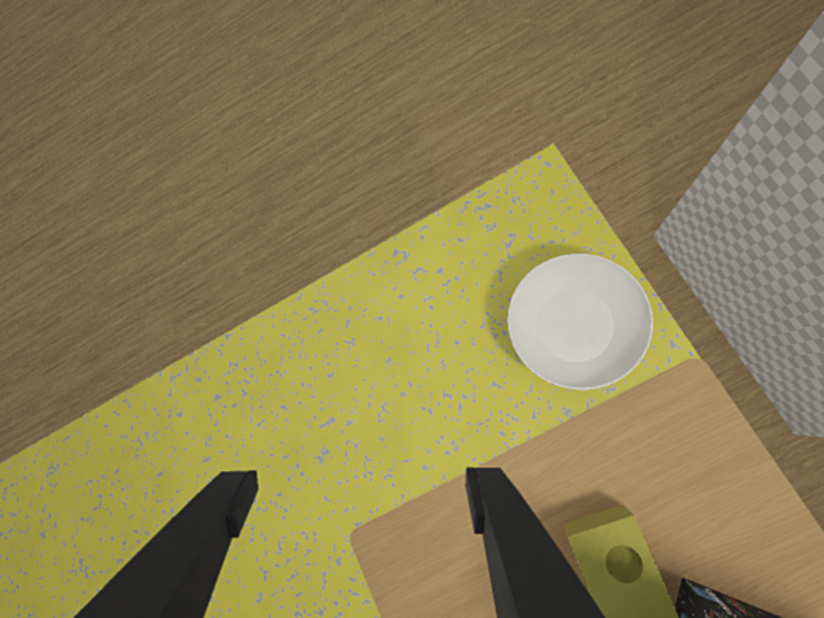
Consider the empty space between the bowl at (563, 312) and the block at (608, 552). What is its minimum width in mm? Roughly 103 mm.
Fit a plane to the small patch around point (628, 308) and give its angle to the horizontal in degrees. Roughly 46°.
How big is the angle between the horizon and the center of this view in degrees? Roughly 73°.
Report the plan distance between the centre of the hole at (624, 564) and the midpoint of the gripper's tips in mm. Roughly 153 mm.
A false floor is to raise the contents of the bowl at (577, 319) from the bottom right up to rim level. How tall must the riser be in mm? Roughly 30 mm.
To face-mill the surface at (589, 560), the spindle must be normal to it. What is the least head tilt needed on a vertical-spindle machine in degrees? Roughly 0°.
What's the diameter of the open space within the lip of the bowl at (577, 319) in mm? Roughly 120 mm.
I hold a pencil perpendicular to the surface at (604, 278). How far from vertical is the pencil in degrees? Roughly 47°.
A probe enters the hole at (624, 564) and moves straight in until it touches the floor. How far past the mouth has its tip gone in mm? Roughly 14 mm.
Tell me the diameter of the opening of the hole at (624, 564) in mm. Roughly 28 mm.
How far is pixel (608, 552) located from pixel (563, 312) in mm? Roughly 210 mm.
